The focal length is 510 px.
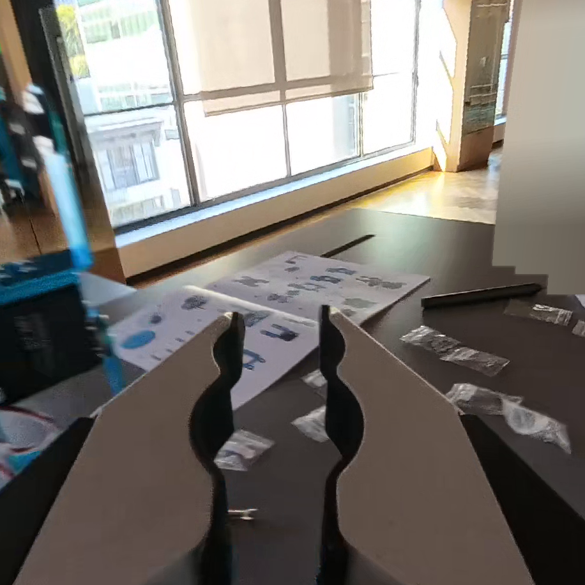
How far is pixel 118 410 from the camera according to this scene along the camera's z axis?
0.09m

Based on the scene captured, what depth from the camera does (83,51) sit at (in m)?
3.71

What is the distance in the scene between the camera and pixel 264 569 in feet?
1.06

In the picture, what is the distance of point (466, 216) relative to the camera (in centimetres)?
498.0

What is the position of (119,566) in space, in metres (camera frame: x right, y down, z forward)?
(-0.023, 0.037, 0.064)

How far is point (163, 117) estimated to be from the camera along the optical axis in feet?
13.98

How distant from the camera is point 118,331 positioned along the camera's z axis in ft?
2.28

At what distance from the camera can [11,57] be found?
2781 mm

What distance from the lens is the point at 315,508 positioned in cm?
37.3

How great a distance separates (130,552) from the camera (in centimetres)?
6.6

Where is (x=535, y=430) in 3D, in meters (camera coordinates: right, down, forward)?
(0.208, 0.122, 0.431)
